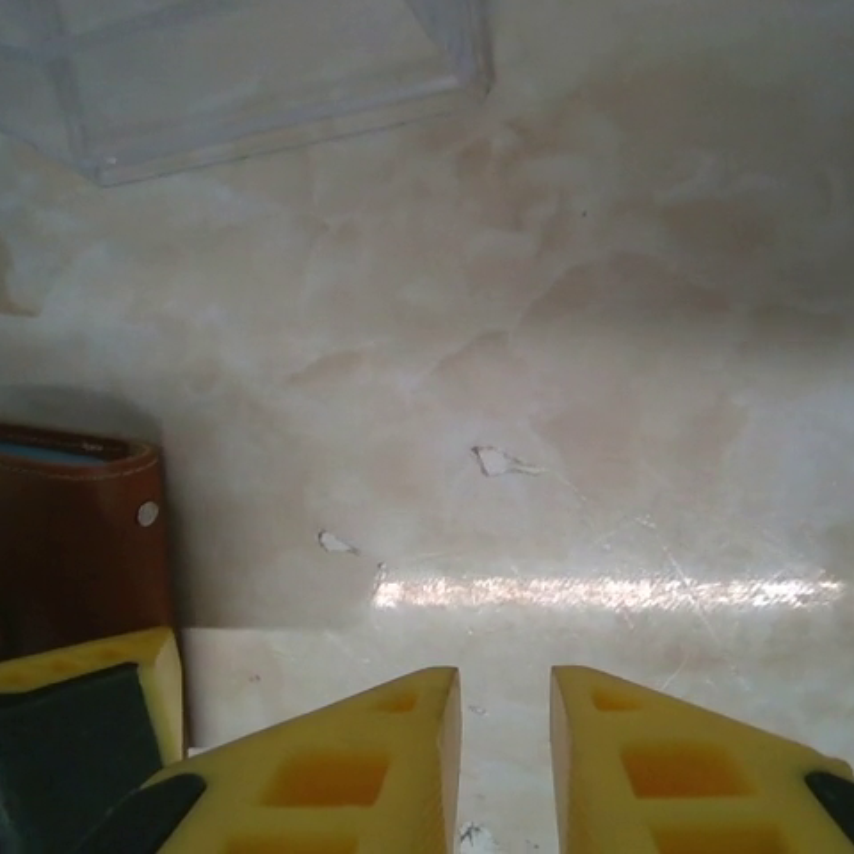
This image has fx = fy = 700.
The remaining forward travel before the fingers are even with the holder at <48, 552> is 78 mm.
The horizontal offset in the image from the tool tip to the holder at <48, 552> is 116 mm left.
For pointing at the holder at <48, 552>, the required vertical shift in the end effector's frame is down.
